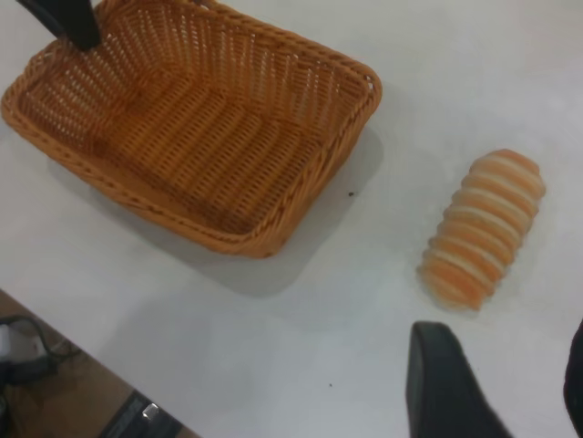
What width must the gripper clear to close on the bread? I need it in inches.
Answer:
2.5
